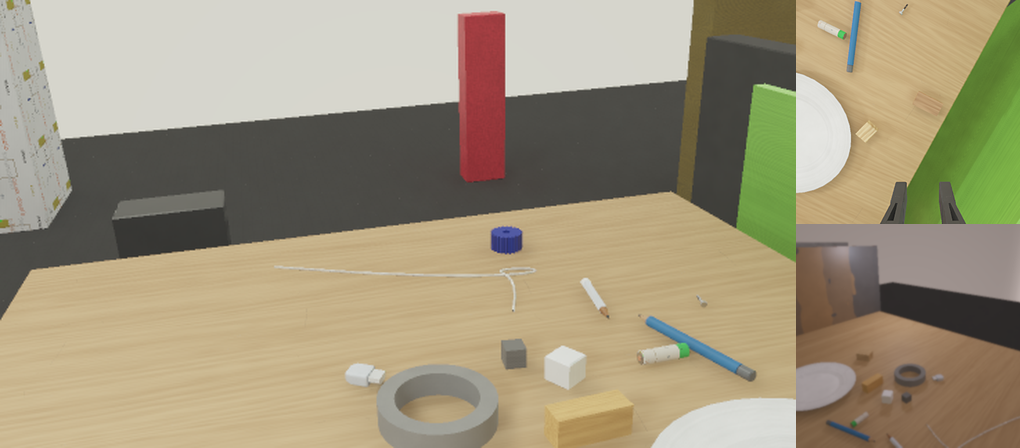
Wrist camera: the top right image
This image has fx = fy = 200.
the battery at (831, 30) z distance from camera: 38.5 cm
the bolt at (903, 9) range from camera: 38.0 cm
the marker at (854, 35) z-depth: 38.8 cm
